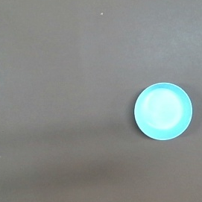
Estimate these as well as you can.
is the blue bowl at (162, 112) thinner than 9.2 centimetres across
nope

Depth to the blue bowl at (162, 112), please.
approx. 63.2 centimetres

